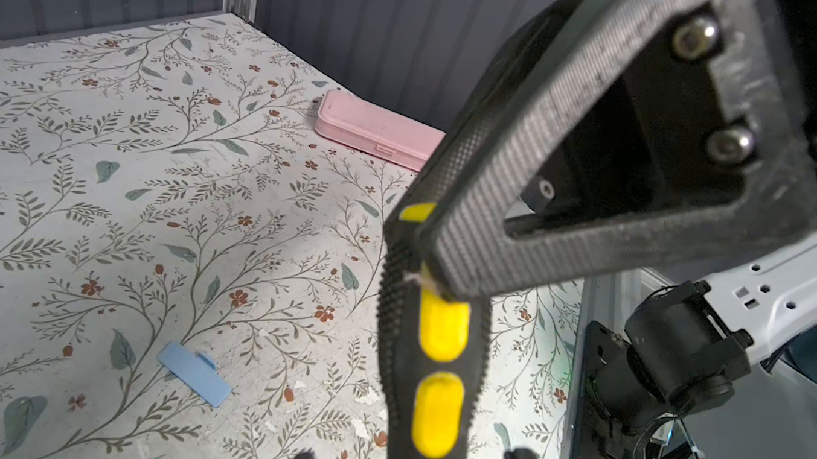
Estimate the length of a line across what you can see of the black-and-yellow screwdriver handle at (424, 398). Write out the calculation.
True size ≈ 1.6 cm
Edge pixels: (386, 398), (476, 398)
Apparent size = 476 − 386 = 90 px
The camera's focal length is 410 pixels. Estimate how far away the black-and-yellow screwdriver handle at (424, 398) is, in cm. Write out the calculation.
Distance = focal length × true size ÷ apparent size = 410 × 1.6 ÷ 90 = 7.3 cm
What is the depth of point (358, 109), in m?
0.576
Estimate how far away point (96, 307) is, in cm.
29.9
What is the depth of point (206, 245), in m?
0.370
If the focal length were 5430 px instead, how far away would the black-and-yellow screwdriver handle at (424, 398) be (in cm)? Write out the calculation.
Distance = focal length × true size ÷ apparent size = 5430 × 1.6 ÷ 90 = 96.5 cm
